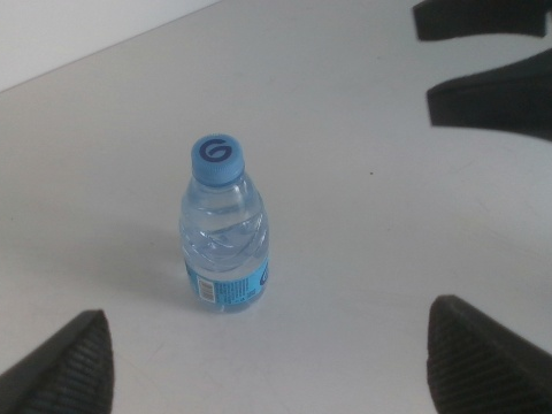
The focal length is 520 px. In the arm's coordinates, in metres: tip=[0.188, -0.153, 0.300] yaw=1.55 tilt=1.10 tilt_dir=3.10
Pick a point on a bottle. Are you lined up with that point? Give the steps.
Bottle: pixel (224, 230)
Where the gripper would land if it went straight down: below the image
Gap right in the image ~ -0.024 m
Gap up in the image ~ 0.156 m
Image right, in the arm's axes = (cos(yaw), sin(yaw)) = (cos(1.55), sin(1.55)) = (0.021, 1.000)
Image up, in the arm's axes = (-sin(yaw), cos(yaw)) = (-1.000, 0.021)
Move = gap right * image right + gap up * image up = -0.024 * (0.021, 1.000) + 0.156 * (-1.000, 0.021) = (-0.157, -0.021) m
Target = tip + move = (0.188, -0.153) + (-0.157, -0.021) = (0.031, -0.174) m
Length of the move = sqrt((-0.157)**2 + (-0.021)**2) = 0.158 m
Lined up (within 0.02 m)? 0.158 >= 0.02, so no
